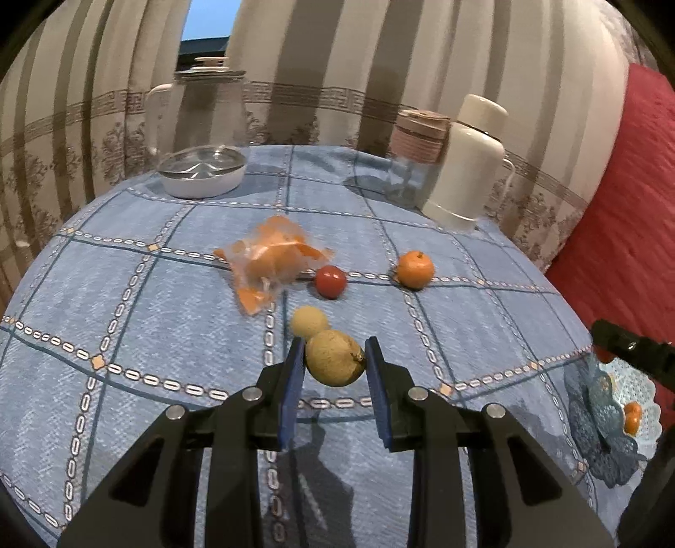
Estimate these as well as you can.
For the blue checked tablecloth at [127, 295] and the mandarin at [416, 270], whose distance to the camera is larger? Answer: The mandarin, I'd say.
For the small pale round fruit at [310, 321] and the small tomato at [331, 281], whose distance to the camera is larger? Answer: The small tomato, I'd say.
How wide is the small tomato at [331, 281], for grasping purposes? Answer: Close to 2.8 cm.
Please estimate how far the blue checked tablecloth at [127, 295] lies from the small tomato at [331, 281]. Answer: About 17.9 cm, straight-line.
